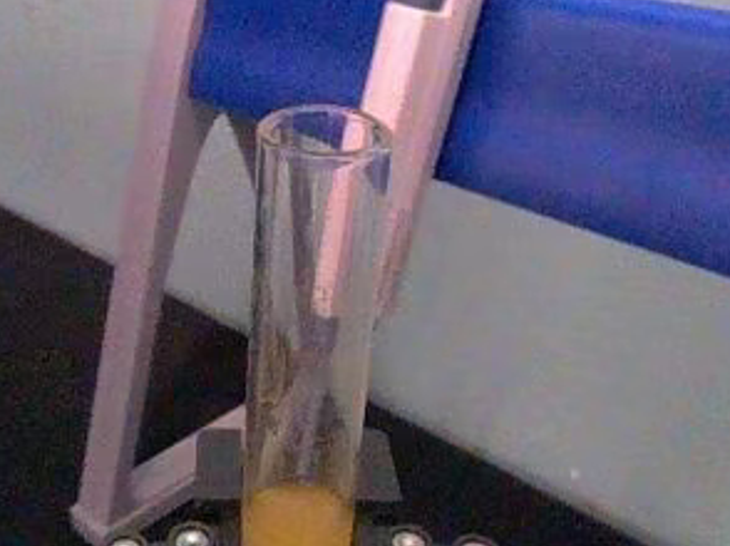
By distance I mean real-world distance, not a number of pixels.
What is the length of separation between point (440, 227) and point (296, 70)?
0.534ft

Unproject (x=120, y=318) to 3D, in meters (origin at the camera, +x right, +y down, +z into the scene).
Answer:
(-0.105, 0.020, 0.418)

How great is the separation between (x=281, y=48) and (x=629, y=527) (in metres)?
0.284

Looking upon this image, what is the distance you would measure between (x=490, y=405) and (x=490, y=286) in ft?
0.215

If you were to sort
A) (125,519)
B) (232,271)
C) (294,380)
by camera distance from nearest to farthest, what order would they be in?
1. (294,380)
2. (125,519)
3. (232,271)

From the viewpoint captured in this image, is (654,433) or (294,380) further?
(654,433)

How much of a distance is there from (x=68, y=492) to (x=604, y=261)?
27.6 centimetres

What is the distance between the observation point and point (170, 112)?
386 millimetres

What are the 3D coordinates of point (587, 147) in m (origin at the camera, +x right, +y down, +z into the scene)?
(0.064, -0.037, 0.291)

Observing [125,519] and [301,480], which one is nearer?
[301,480]

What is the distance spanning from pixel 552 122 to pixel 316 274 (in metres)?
0.191

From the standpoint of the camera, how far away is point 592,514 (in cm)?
50.0

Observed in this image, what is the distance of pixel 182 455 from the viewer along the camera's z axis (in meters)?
0.491

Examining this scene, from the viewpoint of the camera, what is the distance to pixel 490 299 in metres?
0.494

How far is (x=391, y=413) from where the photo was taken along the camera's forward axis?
55.8 centimetres

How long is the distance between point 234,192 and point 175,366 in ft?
0.359

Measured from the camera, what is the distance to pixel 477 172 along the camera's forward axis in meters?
0.312

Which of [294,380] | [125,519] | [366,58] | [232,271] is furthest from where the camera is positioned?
[232,271]

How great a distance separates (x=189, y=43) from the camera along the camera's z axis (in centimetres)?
37.9

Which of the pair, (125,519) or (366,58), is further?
(125,519)

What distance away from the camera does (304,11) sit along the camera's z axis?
34.9 cm

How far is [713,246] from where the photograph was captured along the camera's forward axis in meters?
0.274

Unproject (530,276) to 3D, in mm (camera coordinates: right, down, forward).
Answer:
(76, 1, 475)
